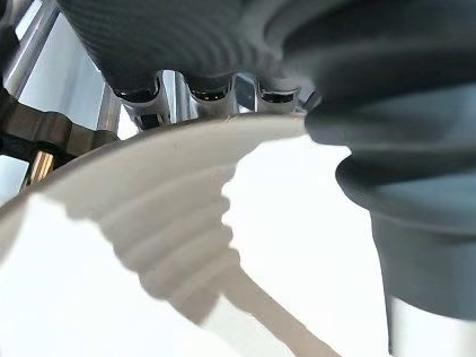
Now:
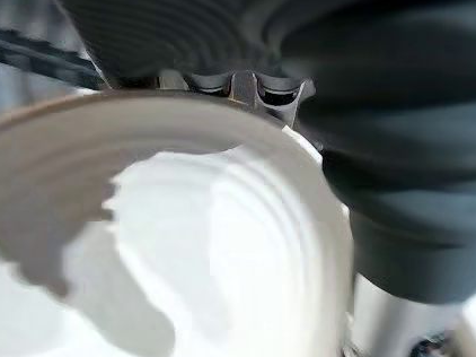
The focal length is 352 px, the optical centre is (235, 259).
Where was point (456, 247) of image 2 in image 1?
on the gripper
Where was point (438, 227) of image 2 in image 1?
on the gripper
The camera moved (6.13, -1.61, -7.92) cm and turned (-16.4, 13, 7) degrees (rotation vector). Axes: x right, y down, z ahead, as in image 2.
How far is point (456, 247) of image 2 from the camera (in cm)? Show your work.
Same point in image 1: it moves with the camera, so can't triangulate
Depth ~ 7.3 cm
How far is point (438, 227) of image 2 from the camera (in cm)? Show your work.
Same point in image 1: it moves with the camera, so can't triangulate
Depth ~ 6.6 cm
